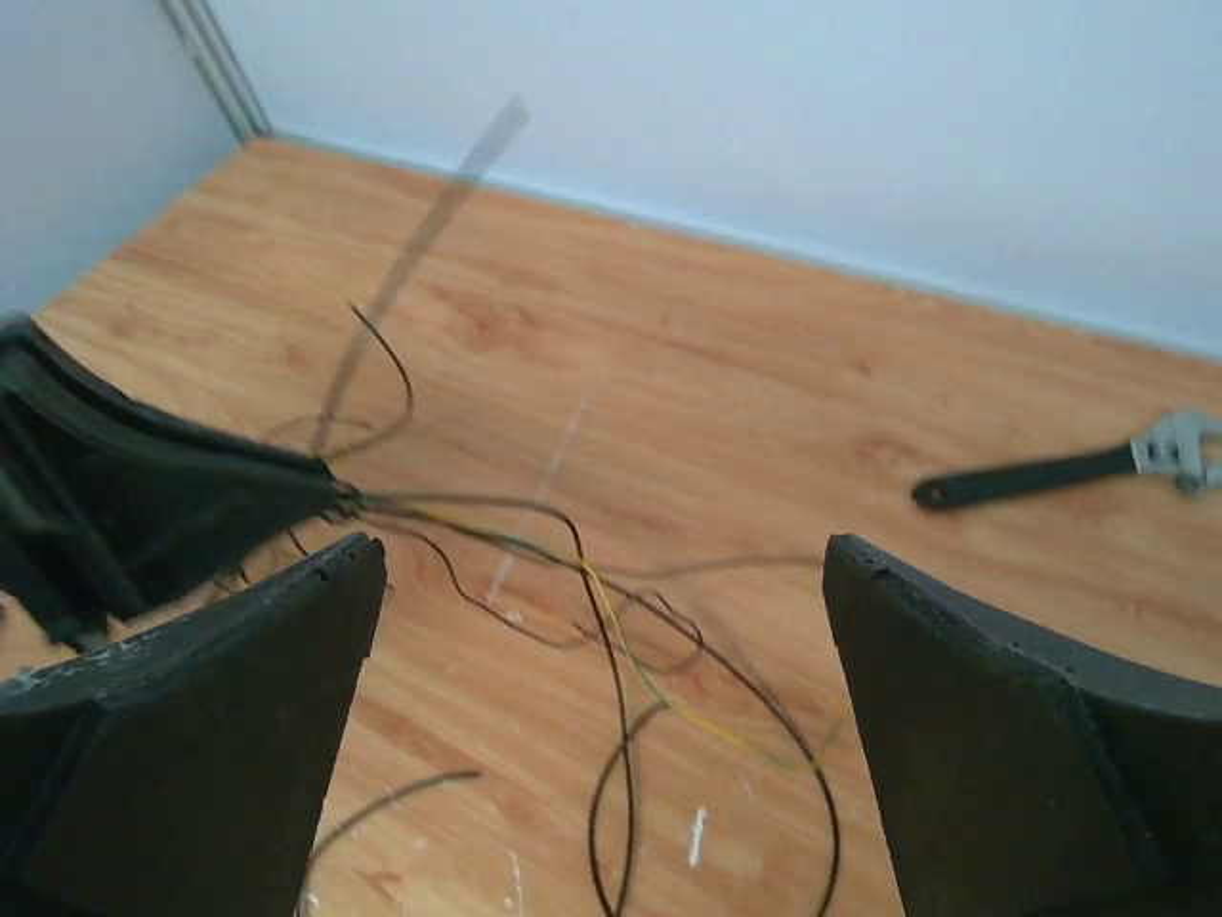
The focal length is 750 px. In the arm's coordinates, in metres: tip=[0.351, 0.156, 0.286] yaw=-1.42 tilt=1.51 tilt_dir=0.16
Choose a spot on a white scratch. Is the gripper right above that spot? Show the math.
White scratch: pixel (697, 826)
Where the gripper would land: (663, 824)
Error right in the image ≈ 0.017 m
Error up in the image ≈ -0.002 m
Image right, in the arm's axes = (cos(yaw), sin(yaw)) = (cos(-1.42), sin(-1.42)) = (0.150, -0.989)
Image up, in the arm's axes = (-sin(yaw), cos(yaw)) = (0.989, 0.150)
Move = error right · image right + error up · image up = 0.017 · (0.150, -0.989) + (-0.002) · (0.989, 0.150) = (0.001, -0.017) m
Goal = tip + move = (0.351, 0.156) + (0.001, -0.017) = (0.352, 0.139) m
Distance to move = √(0.001² + (-0.017)²) = 0.017 m
Lined up (within 0.02 m)? 0.017 < 0.02, so yes
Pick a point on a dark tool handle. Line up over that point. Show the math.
Dark tool handle: pixel (948, 491)
Where the gripper would land: (663, 824)
Error right in the image ≈ 0.180 m
Error up in the image ≈ 0.175 m
Image right, in the arm's axes = (cos(yaw), sin(yaw)) = (cos(-1.42), sin(-1.42)) = (0.150, -0.989)
Image up, in the arm's axes = (-sin(yaw), cos(yaw)) = (0.989, 0.150)
Move = error right · image right + error up · image up = 0.180 · (0.150, -0.989) + 0.175 · (0.989, 0.150) = (0.200, -0.152) m
Goal = tip + move = (0.351, 0.156) + (0.200, -0.152) = (0.551, 0.004) m
Distance to move = √(0.200² + (-0.152)²) = 0.251 m
Lined up to begin with (within 0.02 m)? 0.251 ≥ 0.02, so no
